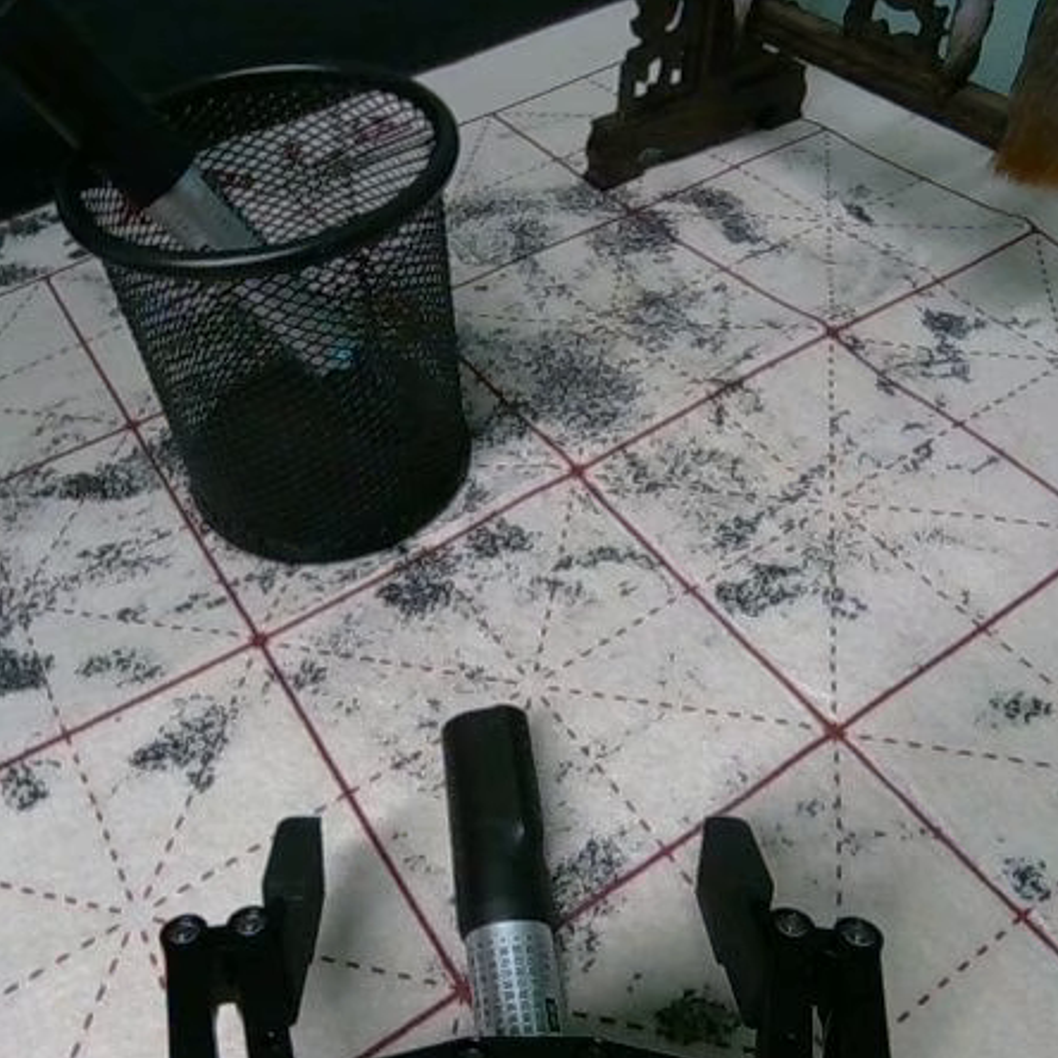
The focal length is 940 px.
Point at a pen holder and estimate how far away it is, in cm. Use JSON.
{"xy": [296, 349], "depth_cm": 20.4}
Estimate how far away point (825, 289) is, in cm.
31.4
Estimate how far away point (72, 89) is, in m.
0.20
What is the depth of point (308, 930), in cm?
14.5
